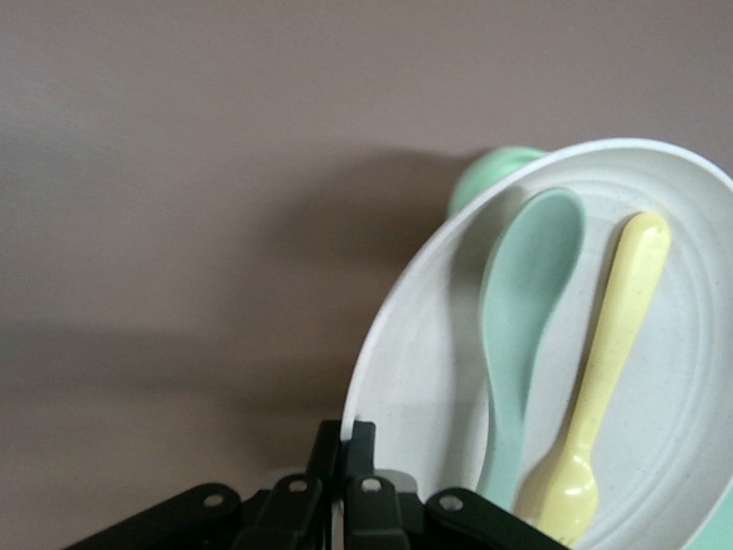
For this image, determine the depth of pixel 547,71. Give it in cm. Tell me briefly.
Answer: About 24.3 cm from the camera.
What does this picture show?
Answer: A black gripper is at the rim of a white plate or shallow bowl holding a pale green spoon and a yellow utensil, against a plain brownish surface.
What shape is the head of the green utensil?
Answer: A long, rounded oval
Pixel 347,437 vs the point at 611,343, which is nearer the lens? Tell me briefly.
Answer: Pixel 347,437, I think.
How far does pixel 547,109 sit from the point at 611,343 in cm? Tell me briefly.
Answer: It comes to 12.7 cm.
